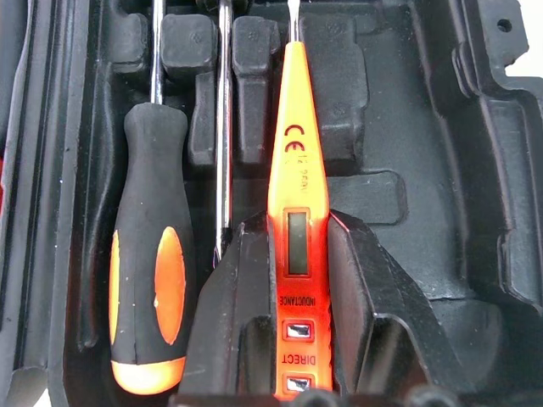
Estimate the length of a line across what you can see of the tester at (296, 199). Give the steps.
Physical span ≈ 1.7 cm
Endpoints: (268, 200), (329, 199)
Span in the image = √((329 − 268)² + (200 − 199)²) = 61 px
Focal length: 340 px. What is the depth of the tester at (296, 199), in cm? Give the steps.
Distance = focal length × physical span ÷ span in the image = 340 × 1.7 ÷ 61 = 9.5 cm
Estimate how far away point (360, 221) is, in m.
0.090
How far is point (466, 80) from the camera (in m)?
0.107
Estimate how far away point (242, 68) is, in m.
0.104
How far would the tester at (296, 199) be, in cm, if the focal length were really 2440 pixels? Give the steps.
Distance = focal length × physical span ÷ span in the image = 2440 × 1.7 ÷ 61 = 68.0 cm
